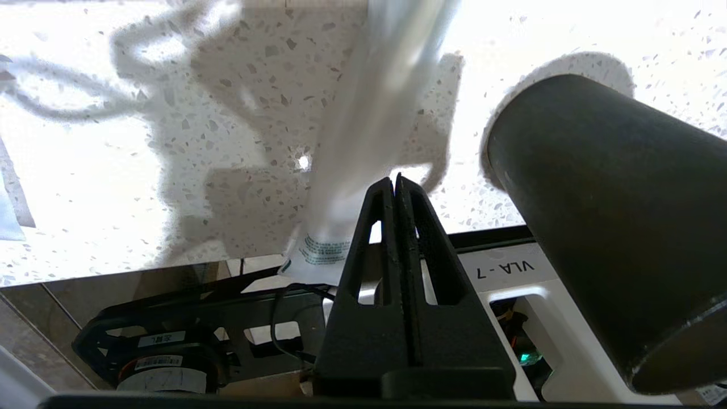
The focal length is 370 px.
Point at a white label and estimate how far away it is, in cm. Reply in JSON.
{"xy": [170, 337], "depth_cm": 34.2}
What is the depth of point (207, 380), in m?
0.352
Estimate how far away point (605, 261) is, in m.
0.111
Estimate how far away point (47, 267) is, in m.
0.185
